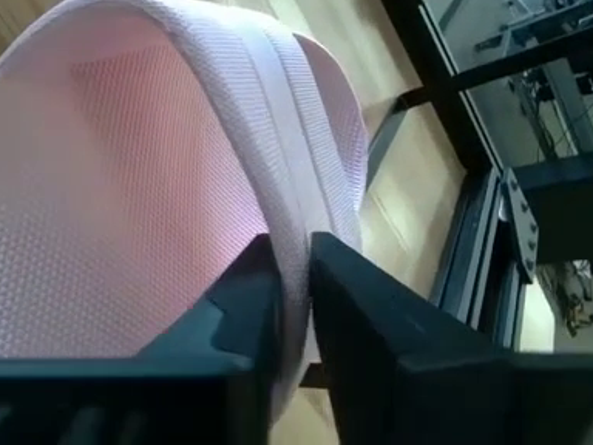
Measured from the camera, the pink slide is 117 mm away.
With respect to the gripper tips, the lateral displacement of the pink slide is 69 mm left.
